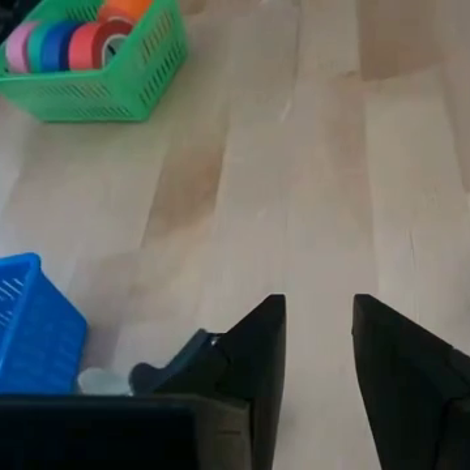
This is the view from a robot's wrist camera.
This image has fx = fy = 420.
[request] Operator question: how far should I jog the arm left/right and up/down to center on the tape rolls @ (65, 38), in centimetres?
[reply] Left 16.7 cm and up 8.9 cm
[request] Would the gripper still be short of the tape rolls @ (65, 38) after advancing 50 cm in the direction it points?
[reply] No
